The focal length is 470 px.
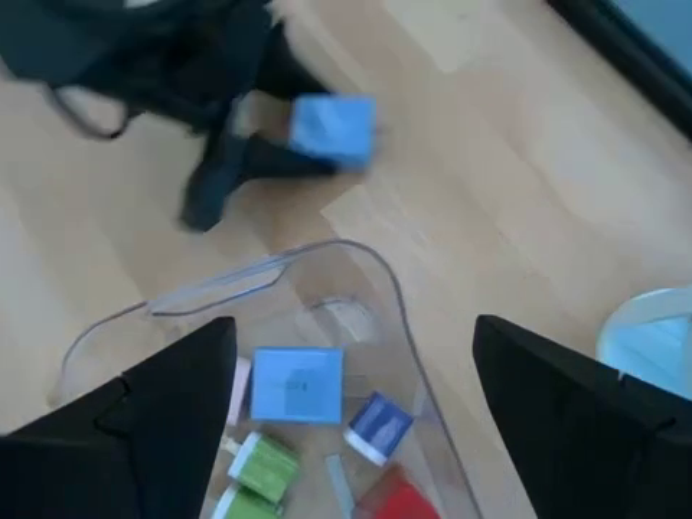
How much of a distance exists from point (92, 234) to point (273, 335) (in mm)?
158

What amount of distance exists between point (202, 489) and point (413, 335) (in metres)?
0.244

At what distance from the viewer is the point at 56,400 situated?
12.36 inches

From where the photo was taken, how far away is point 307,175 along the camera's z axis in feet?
1.079

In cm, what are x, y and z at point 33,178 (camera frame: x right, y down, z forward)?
(-24.5, -6.4, 35.1)

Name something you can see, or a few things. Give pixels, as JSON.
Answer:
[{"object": "white tape roll", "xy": [679, 325]}]

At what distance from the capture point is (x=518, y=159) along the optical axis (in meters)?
0.343

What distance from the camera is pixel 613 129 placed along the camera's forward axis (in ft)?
1.135

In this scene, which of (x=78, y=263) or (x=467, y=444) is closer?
(x=467, y=444)

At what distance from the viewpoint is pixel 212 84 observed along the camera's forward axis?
25.8 cm

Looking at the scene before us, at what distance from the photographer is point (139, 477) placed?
0.197ft

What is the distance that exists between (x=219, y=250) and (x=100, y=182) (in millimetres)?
112

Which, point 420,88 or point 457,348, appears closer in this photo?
point 457,348

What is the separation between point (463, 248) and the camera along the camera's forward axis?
0.330 meters

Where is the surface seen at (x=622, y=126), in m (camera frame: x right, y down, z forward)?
(0.197, -0.096, 0.346)

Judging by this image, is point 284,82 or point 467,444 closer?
point 467,444

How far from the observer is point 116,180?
1.143ft
